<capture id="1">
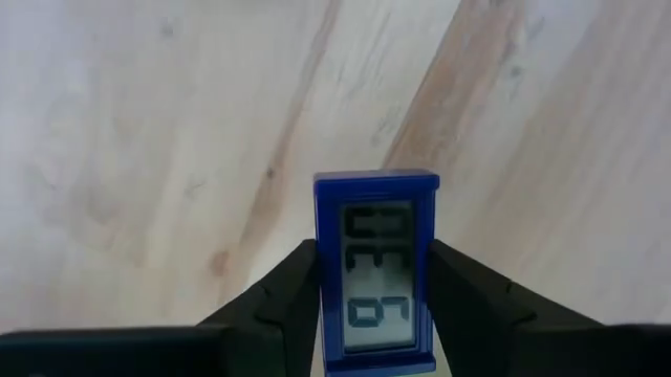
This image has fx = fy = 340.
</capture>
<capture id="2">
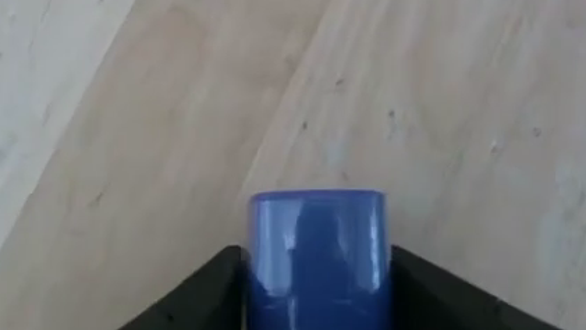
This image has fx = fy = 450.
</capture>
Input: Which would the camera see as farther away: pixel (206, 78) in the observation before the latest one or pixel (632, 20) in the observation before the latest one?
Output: pixel (206, 78) in the observation before the latest one
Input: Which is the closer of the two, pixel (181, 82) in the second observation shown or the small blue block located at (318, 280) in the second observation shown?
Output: the small blue block located at (318, 280) in the second observation shown
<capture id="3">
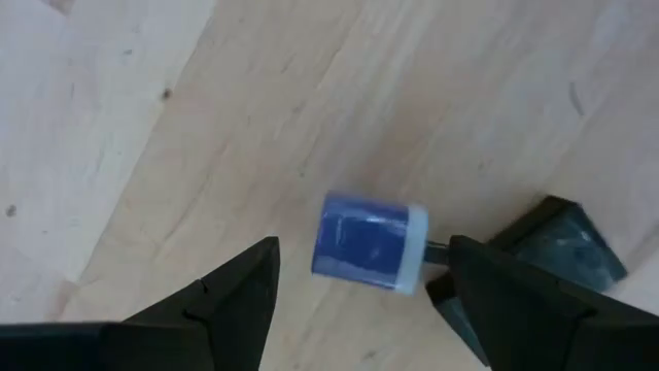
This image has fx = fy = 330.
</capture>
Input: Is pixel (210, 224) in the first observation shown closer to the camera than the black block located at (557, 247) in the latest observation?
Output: no
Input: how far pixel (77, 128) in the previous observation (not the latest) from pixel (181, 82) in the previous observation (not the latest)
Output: 1.1 inches
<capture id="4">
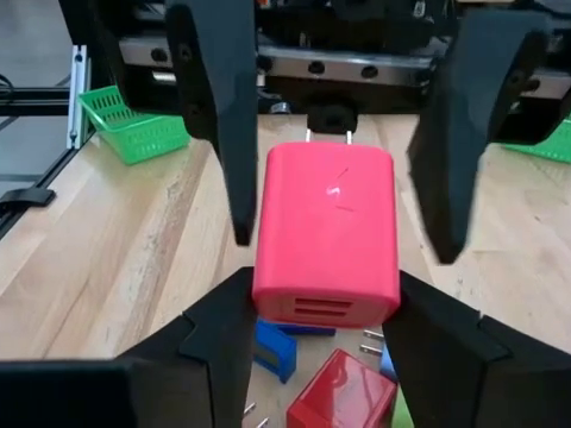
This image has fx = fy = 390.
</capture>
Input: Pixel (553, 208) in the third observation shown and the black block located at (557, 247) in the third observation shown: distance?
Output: 0.6 inches
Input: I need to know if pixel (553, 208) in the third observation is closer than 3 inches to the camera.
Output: no
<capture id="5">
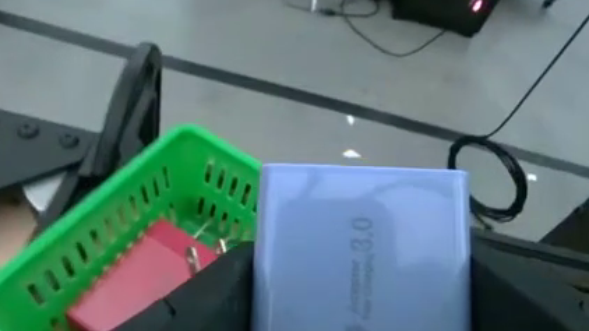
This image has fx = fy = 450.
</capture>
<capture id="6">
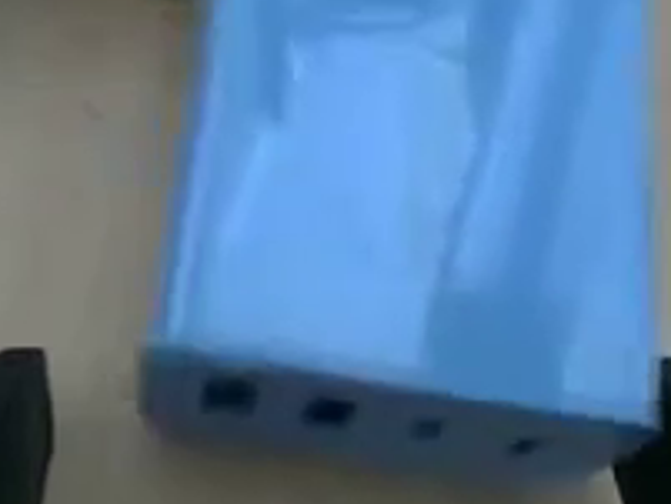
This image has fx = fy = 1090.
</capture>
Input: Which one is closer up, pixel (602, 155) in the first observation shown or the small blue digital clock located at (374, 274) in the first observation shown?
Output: the small blue digital clock located at (374, 274) in the first observation shown
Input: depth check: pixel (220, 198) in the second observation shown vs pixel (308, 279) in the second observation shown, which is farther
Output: pixel (220, 198) in the second observation shown
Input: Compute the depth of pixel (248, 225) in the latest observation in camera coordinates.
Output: 3.5 inches
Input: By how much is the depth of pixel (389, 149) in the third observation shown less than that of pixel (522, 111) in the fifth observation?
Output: 71.3 inches
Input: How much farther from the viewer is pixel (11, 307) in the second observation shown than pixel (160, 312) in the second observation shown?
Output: 1.3 inches
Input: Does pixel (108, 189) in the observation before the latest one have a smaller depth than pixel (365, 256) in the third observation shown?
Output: no
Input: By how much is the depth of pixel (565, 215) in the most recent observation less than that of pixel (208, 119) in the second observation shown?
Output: 0.8 inches
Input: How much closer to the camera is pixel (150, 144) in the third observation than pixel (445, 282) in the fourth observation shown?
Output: 7.9 inches
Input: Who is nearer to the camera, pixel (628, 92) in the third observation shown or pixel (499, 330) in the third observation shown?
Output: pixel (499, 330) in the third observation shown
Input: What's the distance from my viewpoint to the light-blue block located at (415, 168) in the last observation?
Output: 3.7 inches
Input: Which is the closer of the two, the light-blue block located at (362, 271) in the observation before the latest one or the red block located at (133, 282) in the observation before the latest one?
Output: the light-blue block
